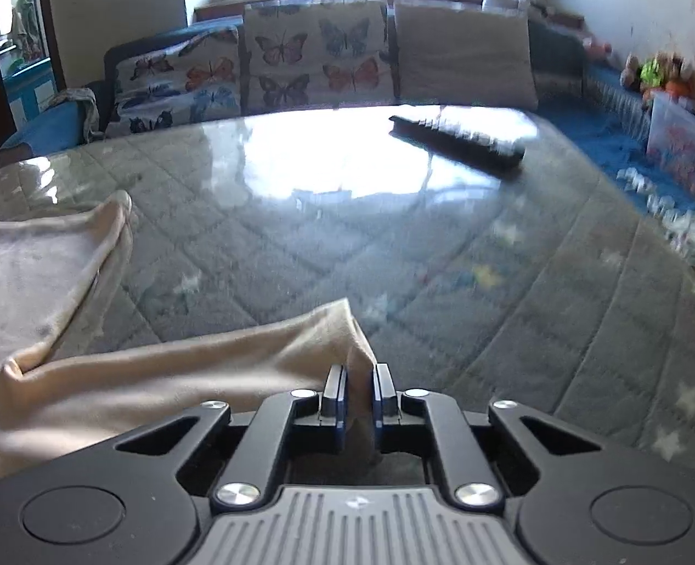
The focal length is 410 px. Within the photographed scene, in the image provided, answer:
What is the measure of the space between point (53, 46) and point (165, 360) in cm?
237.3

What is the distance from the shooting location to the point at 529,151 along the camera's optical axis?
40.4 cm

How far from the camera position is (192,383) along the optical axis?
17.4 cm

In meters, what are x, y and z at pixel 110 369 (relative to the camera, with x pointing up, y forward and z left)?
(-0.044, 0.177, 0.119)

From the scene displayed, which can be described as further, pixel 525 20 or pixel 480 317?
pixel 525 20

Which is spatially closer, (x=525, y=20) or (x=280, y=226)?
(x=280, y=226)

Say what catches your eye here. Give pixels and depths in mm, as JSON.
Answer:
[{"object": "remote", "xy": [459, 141], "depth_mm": 397}, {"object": "garment", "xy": [12, 270], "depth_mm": 284}]

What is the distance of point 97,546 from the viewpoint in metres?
0.040

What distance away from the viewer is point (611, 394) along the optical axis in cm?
18.2

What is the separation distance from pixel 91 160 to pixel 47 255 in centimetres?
22.1

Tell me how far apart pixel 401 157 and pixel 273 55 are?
139.7 centimetres

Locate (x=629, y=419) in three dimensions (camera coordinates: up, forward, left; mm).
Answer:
(-73, 169, -148)

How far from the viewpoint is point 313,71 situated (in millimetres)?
1492

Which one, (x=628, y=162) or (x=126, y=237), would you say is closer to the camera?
(x=126, y=237)

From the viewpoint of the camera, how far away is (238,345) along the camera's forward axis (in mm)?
186

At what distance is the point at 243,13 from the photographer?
1.426 metres

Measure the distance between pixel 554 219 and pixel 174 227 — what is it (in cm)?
31.6

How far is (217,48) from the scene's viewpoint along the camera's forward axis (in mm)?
1458
